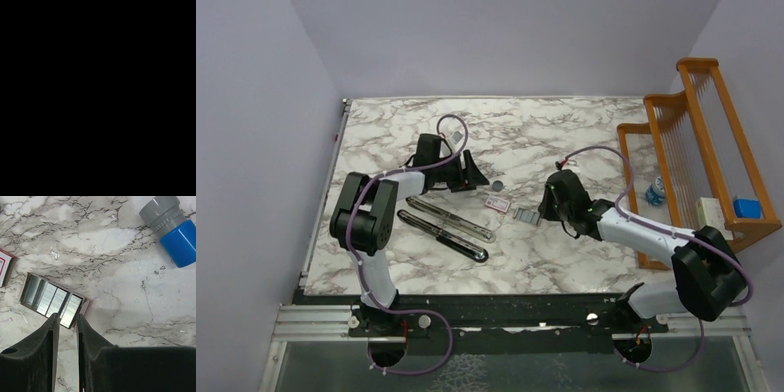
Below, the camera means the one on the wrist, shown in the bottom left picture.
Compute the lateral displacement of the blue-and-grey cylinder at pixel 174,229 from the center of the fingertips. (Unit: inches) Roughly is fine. It comes to 3 inches right.
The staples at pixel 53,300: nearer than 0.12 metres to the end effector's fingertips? Yes
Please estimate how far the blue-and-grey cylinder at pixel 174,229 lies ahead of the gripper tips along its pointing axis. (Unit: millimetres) 48 millimetres.
